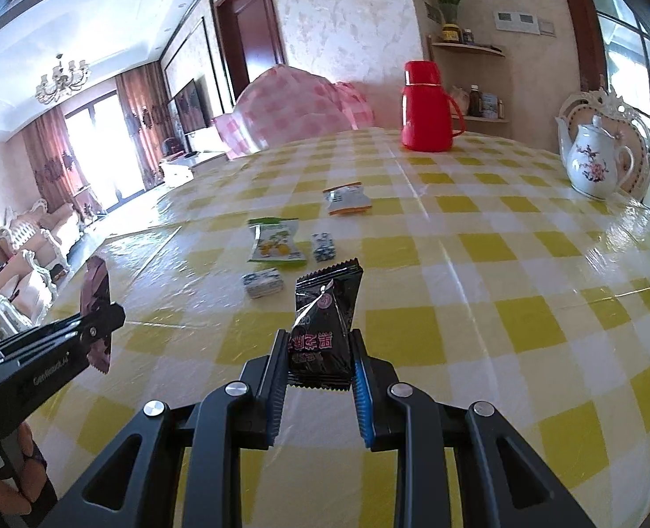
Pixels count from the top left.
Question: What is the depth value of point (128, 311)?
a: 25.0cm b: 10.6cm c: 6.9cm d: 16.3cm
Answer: a: 25.0cm

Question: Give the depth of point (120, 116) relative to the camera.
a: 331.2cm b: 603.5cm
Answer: a: 331.2cm

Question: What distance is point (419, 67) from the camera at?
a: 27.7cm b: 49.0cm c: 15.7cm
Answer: b: 49.0cm

